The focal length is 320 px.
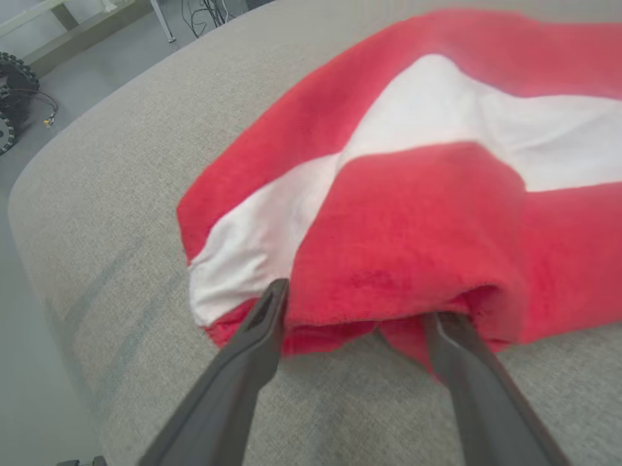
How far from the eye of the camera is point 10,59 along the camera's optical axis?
1542 mm

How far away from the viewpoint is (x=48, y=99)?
1.600 metres

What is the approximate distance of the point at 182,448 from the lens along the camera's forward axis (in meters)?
0.055

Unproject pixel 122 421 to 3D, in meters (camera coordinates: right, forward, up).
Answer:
(-0.088, 0.152, -0.089)

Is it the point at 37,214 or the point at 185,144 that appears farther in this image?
the point at 37,214

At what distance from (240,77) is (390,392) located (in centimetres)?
28.6

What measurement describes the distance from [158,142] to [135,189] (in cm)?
4.9

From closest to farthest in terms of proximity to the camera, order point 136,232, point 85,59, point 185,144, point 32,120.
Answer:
point 136,232 → point 185,144 → point 32,120 → point 85,59

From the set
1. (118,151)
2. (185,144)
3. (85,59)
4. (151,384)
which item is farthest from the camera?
(85,59)

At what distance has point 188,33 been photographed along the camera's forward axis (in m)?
1.709

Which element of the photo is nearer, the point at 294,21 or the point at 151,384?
the point at 151,384

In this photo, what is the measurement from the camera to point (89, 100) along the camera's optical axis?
1530 mm

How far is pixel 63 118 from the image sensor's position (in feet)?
4.775

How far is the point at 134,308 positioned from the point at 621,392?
0.223 m

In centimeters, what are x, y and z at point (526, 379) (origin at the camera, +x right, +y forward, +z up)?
(7.2, 9.5, -4.9)

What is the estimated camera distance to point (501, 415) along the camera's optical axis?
2.13 inches

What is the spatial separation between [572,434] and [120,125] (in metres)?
0.392

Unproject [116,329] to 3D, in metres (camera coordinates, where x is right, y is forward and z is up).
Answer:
(-0.108, 0.186, -0.054)

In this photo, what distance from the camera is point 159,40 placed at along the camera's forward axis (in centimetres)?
182.2

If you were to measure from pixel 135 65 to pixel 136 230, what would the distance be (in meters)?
1.829

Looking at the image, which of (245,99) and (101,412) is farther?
(245,99)

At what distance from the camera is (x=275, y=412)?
12.4 cm

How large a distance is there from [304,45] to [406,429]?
0.317 metres
